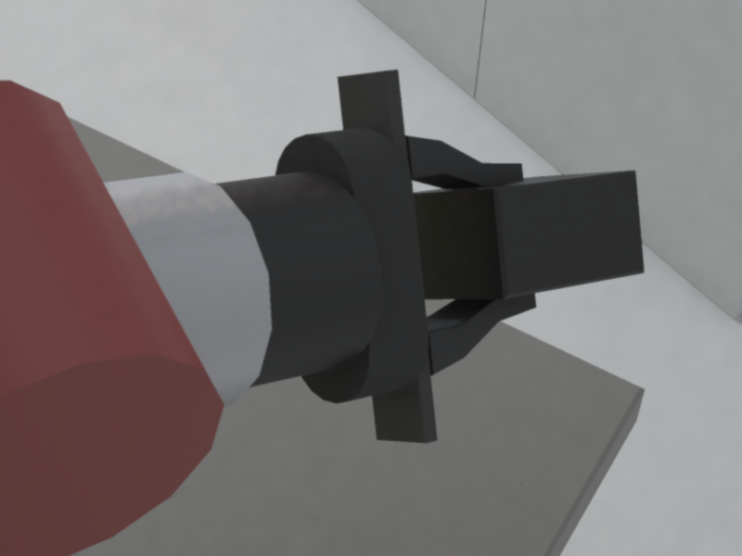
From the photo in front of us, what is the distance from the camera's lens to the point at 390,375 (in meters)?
0.645

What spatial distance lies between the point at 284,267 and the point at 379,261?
37 mm

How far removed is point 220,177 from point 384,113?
1413mm

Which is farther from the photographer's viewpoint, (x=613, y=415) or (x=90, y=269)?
(x=613, y=415)

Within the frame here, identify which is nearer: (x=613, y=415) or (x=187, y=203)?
(x=187, y=203)

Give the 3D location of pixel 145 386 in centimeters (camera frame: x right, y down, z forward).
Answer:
(-5.8, 2.8, 52.7)

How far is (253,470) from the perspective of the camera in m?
0.841

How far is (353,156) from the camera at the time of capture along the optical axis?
0.635m

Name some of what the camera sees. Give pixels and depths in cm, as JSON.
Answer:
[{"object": "block", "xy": [529, 235], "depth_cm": 67.5}]

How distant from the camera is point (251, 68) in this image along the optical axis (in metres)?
2.141

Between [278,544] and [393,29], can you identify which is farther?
[393,29]

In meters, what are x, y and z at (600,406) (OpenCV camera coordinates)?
(0.096, 0.054, 0.865)

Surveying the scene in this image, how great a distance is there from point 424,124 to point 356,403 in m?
1.263

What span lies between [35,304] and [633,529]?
4.535 ft

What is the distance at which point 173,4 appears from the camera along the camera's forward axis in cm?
218.9

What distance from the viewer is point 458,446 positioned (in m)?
0.851

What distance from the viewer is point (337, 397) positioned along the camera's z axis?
648mm

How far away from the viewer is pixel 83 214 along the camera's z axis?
1.782 feet
